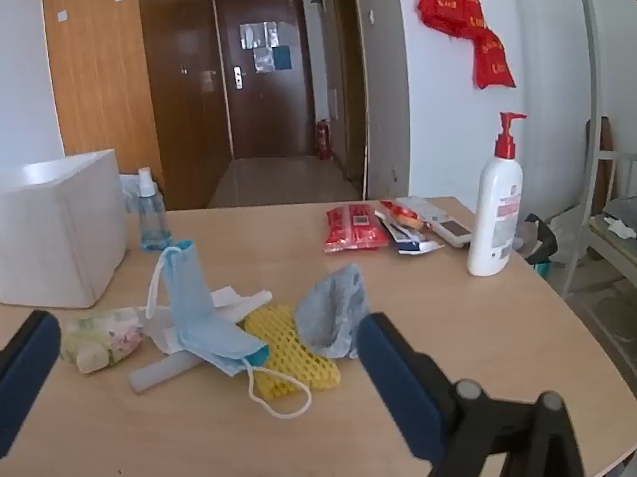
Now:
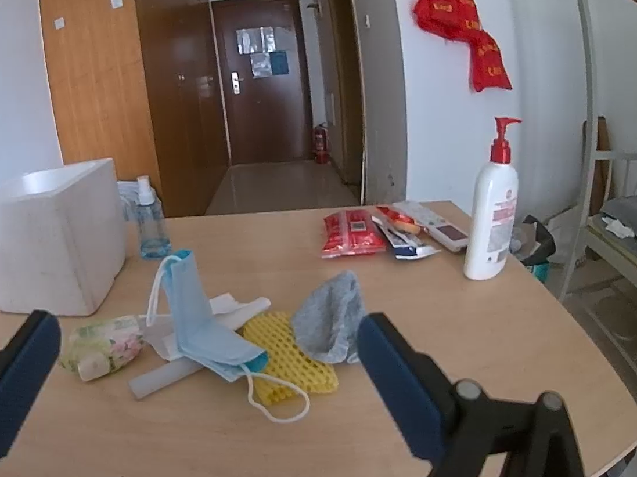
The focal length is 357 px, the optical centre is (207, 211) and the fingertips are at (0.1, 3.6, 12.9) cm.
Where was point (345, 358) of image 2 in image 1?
[347, 353]
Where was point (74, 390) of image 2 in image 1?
[73, 382]
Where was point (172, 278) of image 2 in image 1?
[172, 269]
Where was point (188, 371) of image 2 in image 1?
[188, 364]
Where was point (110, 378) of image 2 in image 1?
[109, 370]
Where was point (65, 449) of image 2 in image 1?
[63, 442]
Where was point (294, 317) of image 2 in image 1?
[297, 310]
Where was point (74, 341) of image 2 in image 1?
[73, 332]
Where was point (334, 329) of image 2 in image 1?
[337, 323]
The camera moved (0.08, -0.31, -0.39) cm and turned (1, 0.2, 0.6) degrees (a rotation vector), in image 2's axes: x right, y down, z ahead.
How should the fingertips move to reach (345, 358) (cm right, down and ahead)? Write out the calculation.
In image 1: (347, 353)
Lens distortion: too large to triangulate
Depth by eye ~ 27.2 cm
Right of the camera ~ 11.9 cm
Down from the camera ~ 12.7 cm
From the fingertips = (right, down, depth) - fingertips = (11.9, 12.7, 27.2) - (0.1, 3.6, 12.9) = (11.8, 9.1, 14.3) cm
Between the fingers? no
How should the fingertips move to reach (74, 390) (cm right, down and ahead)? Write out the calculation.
In image 1: (73, 382)
Lens distortion: too large to triangulate
Depth by eye ~ 29.0 cm
Right of the camera ~ -12.6 cm
Down from the camera ~ 16.9 cm
From the fingertips = (right, down, depth) - fingertips = (-12.6, 16.9, 29.0) - (0.1, 3.6, 12.9) = (-12.7, 13.3, 16.1) cm
Between the fingers? no
